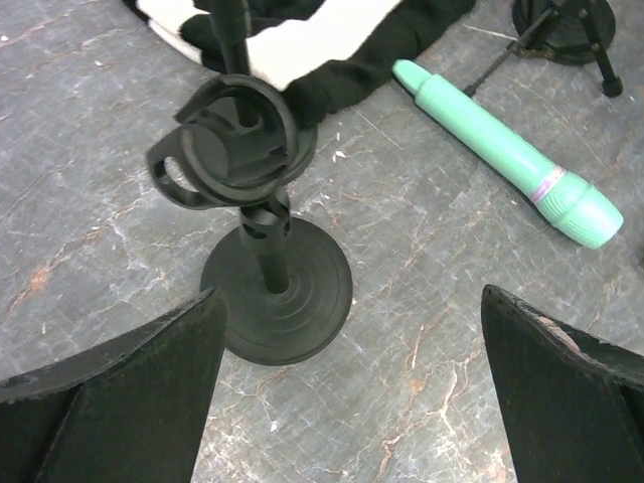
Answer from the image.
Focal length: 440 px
How far away from the viewer does point (27, 261) sit? Answer in inches.
about 13.1 in

What's the distance from my viewpoint to point (220, 184)? Answer in inches.
about 5.3 in

From this vantage point, how far off is point (344, 100)? Answer in inches.
about 14.0 in

I'd like the distance from the camera to point (422, 243). Answer in inches.
about 13.9 in

I want to know how far point (39, 311) is from point (457, 95). Answer in inches.
about 14.3 in

how far away is point (156, 230) from the camera in this shot
Answer in inches.
about 13.6 in

Using depth, how far is point (344, 100) from point (220, 184)? Answer in inches.
about 9.8 in

does point (457, 95) exceed 31 in in distance from the camera
Reply YES or NO.
NO

